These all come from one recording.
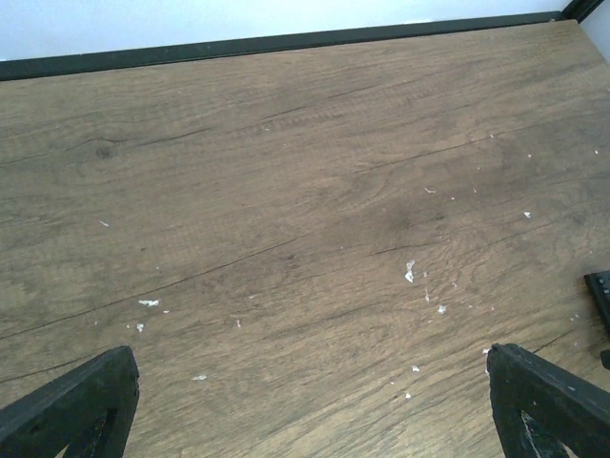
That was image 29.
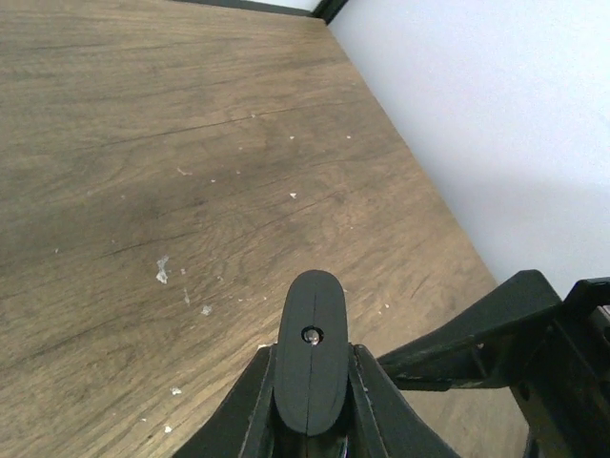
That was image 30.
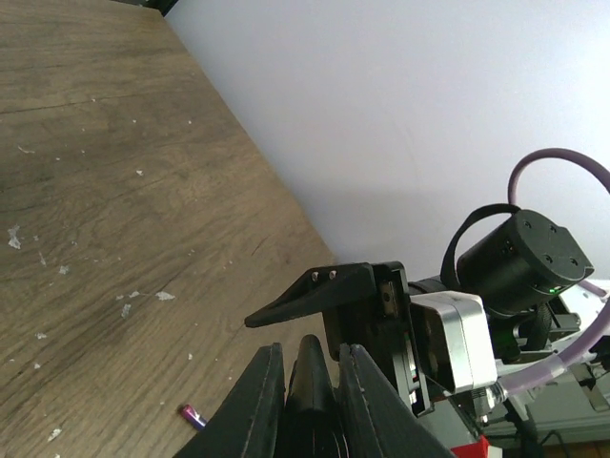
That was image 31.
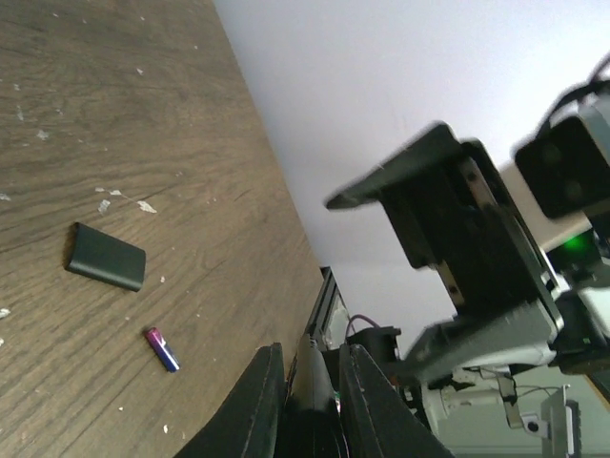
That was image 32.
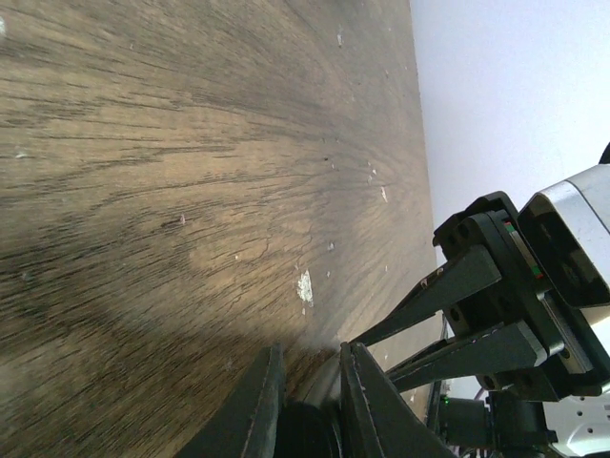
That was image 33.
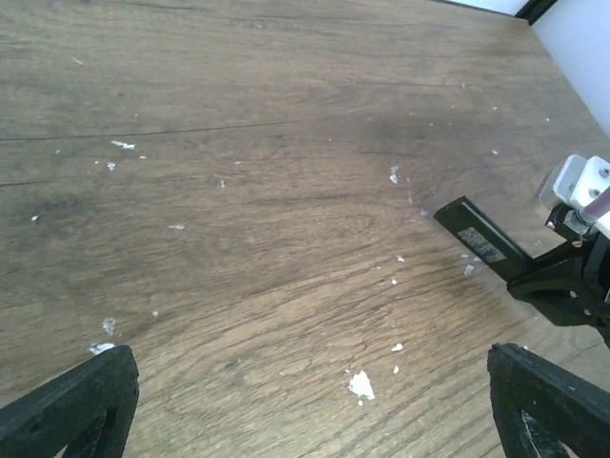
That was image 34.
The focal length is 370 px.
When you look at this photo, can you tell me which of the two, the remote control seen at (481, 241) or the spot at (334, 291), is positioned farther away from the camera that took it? remote control seen at (481, 241)
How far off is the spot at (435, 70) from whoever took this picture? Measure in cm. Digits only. 47.7
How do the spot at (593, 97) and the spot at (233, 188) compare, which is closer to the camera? spot at (233, 188)
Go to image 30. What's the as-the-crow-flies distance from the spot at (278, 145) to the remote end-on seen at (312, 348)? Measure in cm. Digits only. 38.8
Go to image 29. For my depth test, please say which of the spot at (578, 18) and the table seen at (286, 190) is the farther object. spot at (578, 18)
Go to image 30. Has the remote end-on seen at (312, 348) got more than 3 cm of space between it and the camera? yes
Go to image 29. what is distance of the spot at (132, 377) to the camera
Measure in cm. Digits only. 9.5
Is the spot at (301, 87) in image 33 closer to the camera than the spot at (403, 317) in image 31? yes
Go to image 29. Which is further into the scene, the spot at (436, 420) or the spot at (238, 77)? spot at (238, 77)
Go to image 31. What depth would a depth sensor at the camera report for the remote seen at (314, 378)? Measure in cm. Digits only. 8.9
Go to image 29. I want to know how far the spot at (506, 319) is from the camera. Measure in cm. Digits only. 36.8
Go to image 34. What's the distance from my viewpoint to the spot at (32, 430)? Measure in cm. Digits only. 6.3
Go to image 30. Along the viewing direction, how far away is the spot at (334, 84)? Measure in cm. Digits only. 58.5
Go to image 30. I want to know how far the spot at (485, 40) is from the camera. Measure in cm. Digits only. 57.8
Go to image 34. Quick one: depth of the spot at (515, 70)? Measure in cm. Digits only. 57.7
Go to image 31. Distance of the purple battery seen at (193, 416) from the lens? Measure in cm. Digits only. 36.6
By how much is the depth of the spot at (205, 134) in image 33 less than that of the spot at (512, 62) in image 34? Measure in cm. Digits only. 46.1
